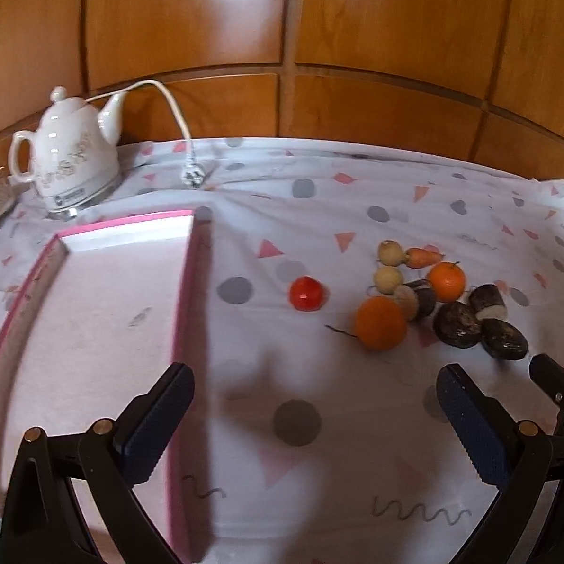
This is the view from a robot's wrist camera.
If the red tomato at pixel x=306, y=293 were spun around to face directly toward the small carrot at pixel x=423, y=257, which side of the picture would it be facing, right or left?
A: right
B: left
A

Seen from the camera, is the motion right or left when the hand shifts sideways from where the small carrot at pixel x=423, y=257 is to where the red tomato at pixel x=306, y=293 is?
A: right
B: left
B

